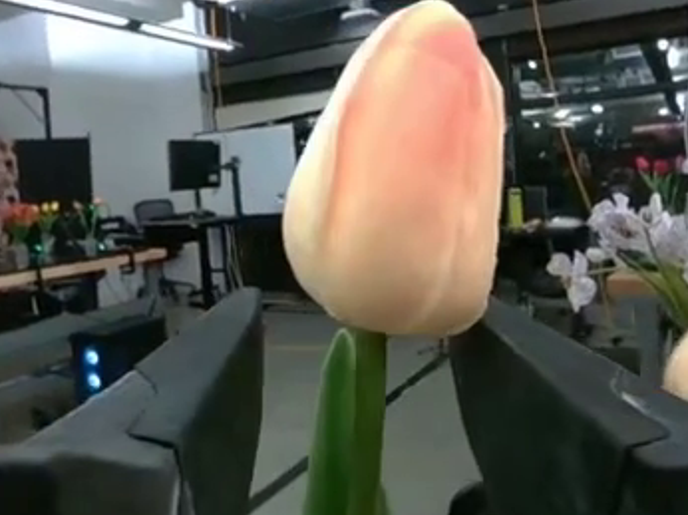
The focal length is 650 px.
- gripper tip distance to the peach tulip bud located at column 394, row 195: 3 centimetres
